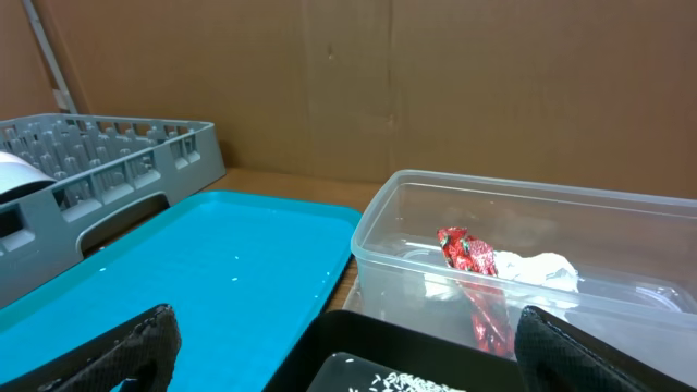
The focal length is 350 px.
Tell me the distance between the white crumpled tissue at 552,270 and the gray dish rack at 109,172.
About 554 mm
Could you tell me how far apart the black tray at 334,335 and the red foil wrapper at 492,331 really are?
About 128 mm
